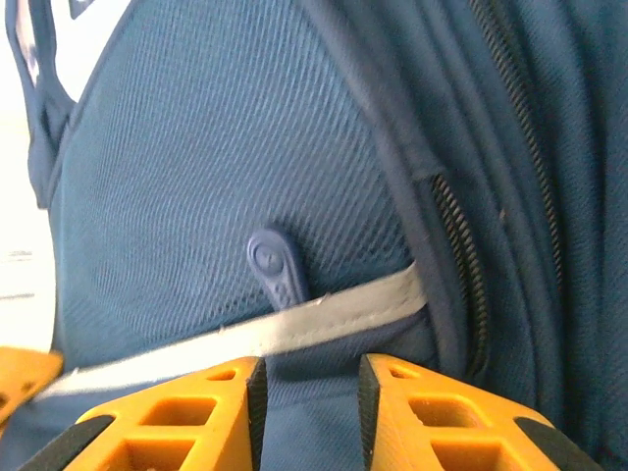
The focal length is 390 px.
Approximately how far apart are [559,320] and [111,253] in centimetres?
14.5

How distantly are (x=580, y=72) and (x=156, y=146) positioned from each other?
4.39 inches

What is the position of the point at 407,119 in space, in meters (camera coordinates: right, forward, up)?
(0.020, 0.081, 0.024)

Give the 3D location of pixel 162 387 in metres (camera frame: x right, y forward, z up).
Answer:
(-0.029, 0.073, -0.029)

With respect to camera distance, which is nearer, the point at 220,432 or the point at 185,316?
the point at 220,432

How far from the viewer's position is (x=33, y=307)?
662 mm

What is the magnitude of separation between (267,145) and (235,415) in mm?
59

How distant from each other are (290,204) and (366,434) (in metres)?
0.06

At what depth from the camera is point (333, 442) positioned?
0.10m

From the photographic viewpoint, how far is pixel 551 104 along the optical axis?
8.8cm

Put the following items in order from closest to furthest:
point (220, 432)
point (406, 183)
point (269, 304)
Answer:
1. point (220, 432)
2. point (406, 183)
3. point (269, 304)

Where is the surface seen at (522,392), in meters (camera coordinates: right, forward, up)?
(0.052, 0.094, -0.039)

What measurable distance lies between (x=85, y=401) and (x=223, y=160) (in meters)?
0.13

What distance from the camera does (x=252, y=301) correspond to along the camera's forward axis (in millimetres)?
106

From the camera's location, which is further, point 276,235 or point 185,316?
point 185,316

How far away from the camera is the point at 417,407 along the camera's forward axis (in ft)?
0.23

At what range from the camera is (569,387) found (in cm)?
9.7

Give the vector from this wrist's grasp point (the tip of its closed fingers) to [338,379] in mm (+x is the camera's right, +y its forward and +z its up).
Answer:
(6, 2, -3)

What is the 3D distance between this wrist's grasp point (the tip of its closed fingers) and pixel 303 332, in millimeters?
10

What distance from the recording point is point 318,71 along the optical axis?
0.269ft

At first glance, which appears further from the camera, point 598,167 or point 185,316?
point 185,316

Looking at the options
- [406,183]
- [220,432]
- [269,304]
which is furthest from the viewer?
[269,304]

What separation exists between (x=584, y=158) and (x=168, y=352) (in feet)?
0.42

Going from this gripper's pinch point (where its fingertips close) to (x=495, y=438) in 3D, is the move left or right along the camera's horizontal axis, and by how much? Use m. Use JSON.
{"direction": "right", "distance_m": 0.027}

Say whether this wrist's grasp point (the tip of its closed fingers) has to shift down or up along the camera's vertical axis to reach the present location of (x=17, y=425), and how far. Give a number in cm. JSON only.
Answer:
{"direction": "down", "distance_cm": 6.4}

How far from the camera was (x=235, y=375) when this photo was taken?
80mm

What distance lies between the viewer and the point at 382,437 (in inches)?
2.71
